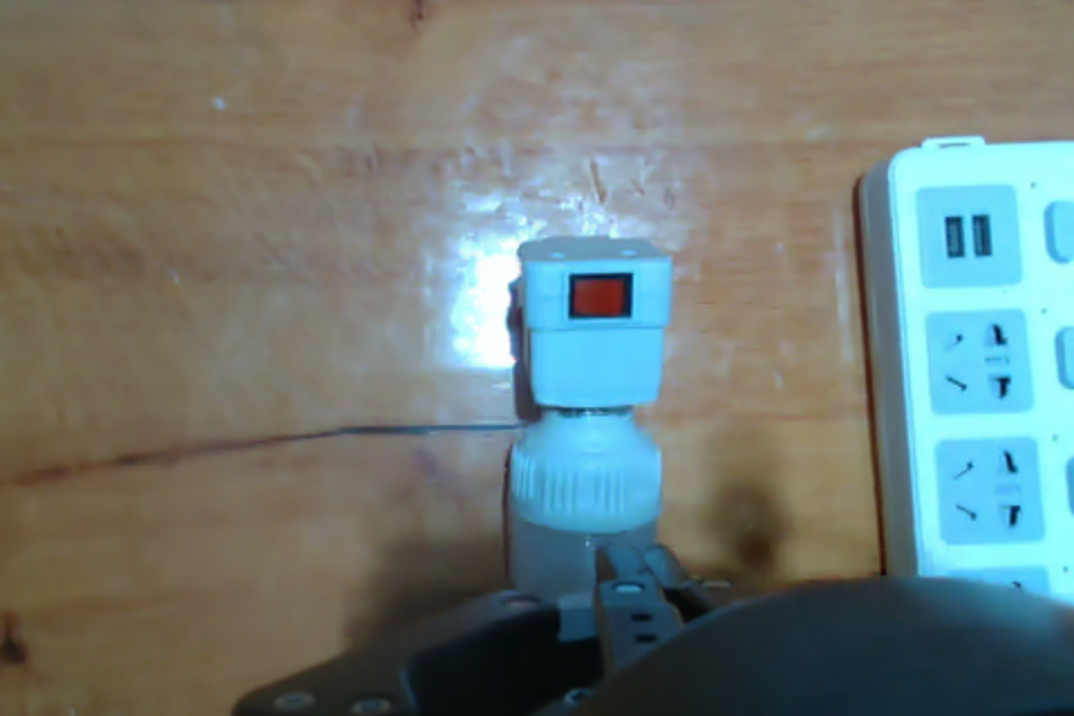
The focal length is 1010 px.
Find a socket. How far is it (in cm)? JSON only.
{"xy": [987, 468], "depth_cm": 33.0}
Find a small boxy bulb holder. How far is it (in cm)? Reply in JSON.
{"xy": [585, 482], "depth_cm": 30.9}
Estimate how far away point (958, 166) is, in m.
0.34
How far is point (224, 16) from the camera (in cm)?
37.9
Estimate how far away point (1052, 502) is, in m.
0.33
